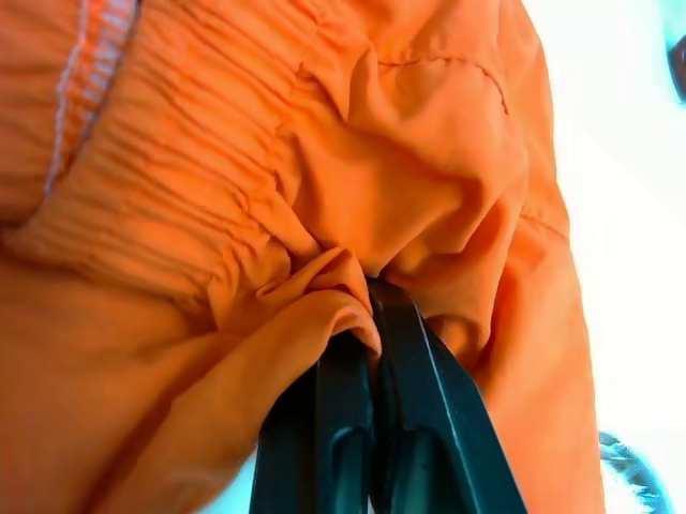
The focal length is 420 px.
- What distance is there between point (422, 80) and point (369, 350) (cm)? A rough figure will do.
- approx. 5 cm
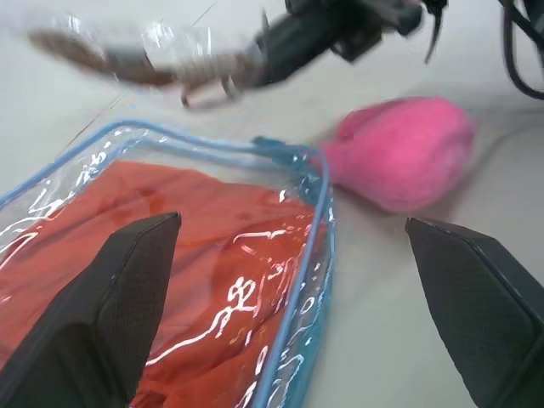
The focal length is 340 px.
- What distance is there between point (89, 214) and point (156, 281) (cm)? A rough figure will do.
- approx. 17 cm
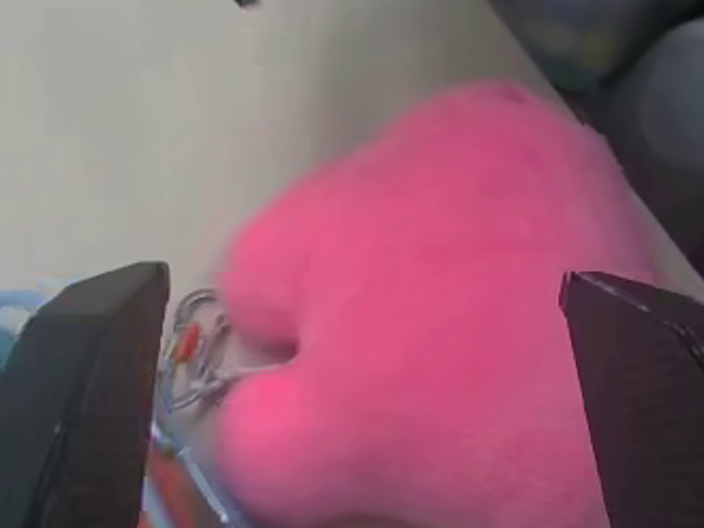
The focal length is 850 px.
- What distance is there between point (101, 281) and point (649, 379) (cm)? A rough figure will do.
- approx. 6 cm
